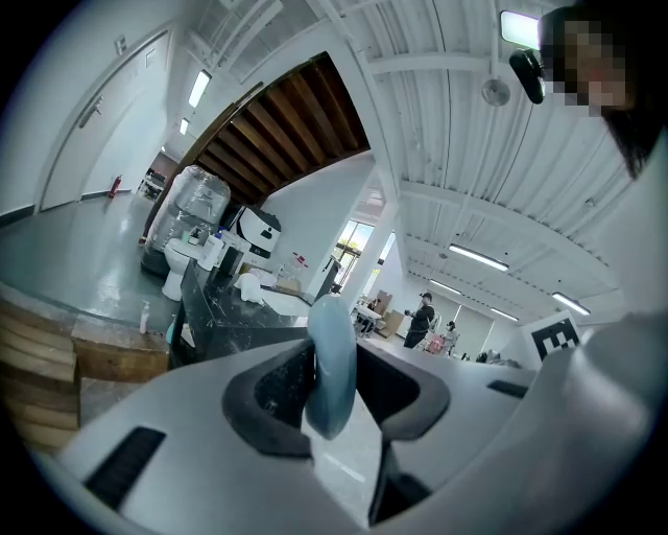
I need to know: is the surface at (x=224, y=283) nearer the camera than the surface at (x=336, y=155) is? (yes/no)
yes
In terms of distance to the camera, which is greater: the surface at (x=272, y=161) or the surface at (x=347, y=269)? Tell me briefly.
The surface at (x=347, y=269) is more distant.
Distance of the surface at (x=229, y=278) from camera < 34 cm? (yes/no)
no
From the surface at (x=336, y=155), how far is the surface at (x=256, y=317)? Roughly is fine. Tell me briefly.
It comes to 216 cm.
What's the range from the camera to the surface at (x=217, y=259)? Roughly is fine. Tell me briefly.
It's 114 cm away.
